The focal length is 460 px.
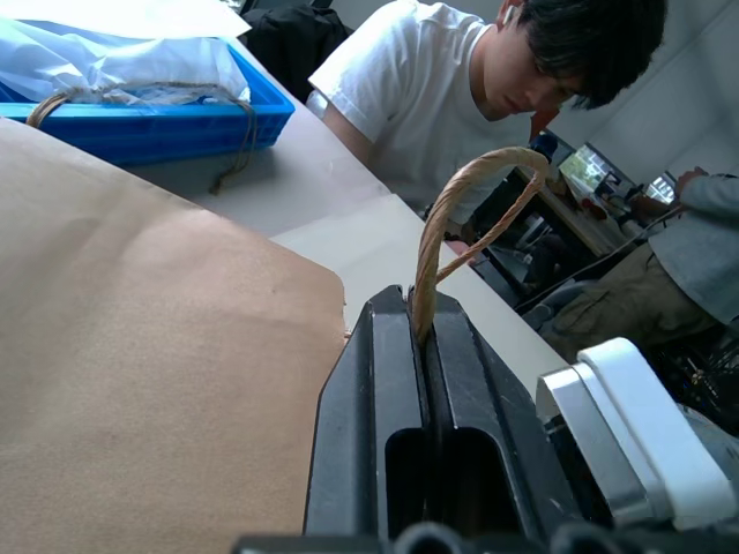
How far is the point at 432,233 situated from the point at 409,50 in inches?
30.27

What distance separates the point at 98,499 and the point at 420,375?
0.285ft

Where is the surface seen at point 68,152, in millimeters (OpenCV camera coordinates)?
(-103, -43, 154)

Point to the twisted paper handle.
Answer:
(462, 221)

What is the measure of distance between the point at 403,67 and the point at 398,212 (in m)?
0.276

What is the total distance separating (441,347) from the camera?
0.071m

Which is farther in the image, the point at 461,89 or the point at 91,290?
the point at 461,89

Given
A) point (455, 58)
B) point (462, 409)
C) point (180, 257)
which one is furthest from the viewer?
point (455, 58)

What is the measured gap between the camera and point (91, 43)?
32.0 cm

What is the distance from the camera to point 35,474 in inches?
3.93

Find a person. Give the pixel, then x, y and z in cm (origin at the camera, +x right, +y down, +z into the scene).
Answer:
(462, 68), at (15.6, -35.6, 76.4)

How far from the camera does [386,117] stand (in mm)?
796

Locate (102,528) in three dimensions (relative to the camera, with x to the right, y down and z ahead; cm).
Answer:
(-6.0, 5.6, 10.1)

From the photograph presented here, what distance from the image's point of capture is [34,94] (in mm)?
281

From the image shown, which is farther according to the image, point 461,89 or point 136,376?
point 461,89

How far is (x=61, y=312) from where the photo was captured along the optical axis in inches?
4.76

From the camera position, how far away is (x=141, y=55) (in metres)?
0.342

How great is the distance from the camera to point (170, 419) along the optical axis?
12.0cm

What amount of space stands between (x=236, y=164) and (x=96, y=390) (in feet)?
1.259
